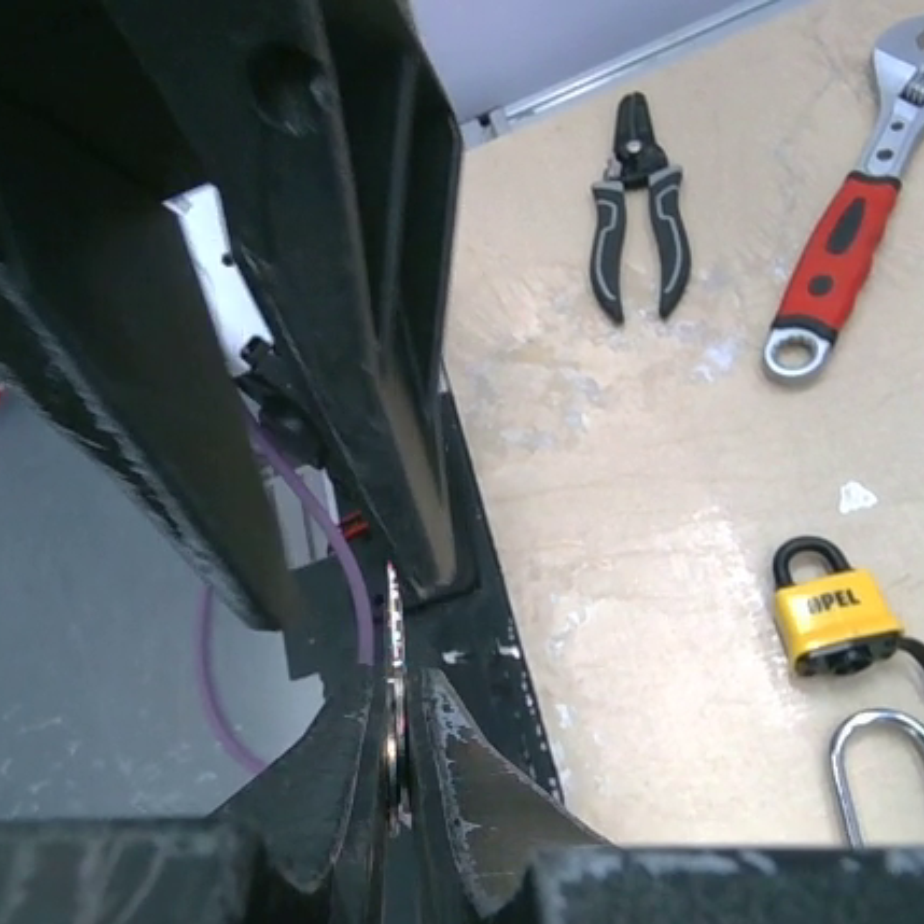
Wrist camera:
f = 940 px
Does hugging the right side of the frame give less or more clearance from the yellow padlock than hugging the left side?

Less

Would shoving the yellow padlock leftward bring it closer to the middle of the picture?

Yes

